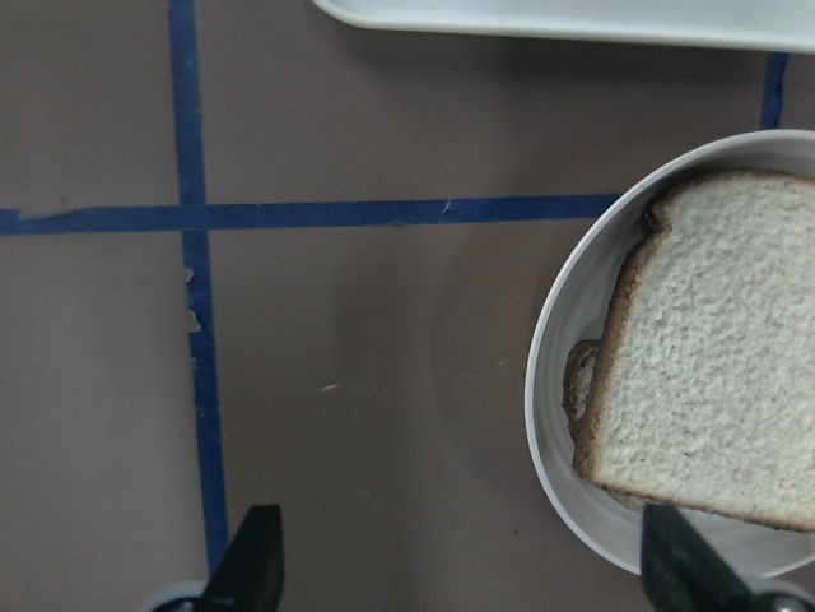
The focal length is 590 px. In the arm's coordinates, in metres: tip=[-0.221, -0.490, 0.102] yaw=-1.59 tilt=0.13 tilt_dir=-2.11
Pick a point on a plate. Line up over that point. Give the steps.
Plate: pixel (573, 315)
Where the gripper would land: (415, 401)
Error right in the picture: about 0.064 m
Error up in the picture: about 0.038 m
Picture right, in the arm's axes = (cos(yaw), sin(yaw)) = (cos(-1.59), sin(-1.59)) = (-0.019, -1.000)
Picture up, in the arm's axes = (-sin(yaw), cos(yaw)) = (1.000, -0.019)
Move = error right * picture right + error up * picture up = 0.064 * (-0.019, -1.000) + 0.038 * (1.000, -0.019) = (0.037, -0.065) m
Target = tip + move = (-0.221, -0.490) + (0.037, -0.065) = (-0.184, -0.555) m
Distance to move = sqrt(0.037^2 + (-0.065)^2) = 0.075 m
Lined up before the move (within 0.02 m)? 0.075 >= 0.02, so no
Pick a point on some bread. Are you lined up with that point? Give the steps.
Bread: pixel (701, 417)
Where the gripper would land: (415, 401)
Error right in the picture: about 0.109 m
Error up in the picture: about -0.001 m
Picture right, in the arm's axes = (cos(yaw), sin(yaw)) = (cos(-1.59), sin(-1.59)) = (-0.019, -1.000)
Picture up, in the arm's axes = (-sin(yaw), cos(yaw)) = (1.000, -0.019)
Move = error right * picture right + error up * picture up = 0.109 * (-0.019, -1.000) + (-0.001) * (1.000, -0.019) = (-0.003, -0.109) m
Target = tip + move = (-0.221, -0.490) + (-0.003, -0.109) = (-0.224, -0.599) m
Distance to move = sqrt((-0.003)^2 + (-0.109)^2) = 0.109 m
Lined up (within 0.02 m)? 0.109 >= 0.02, so no
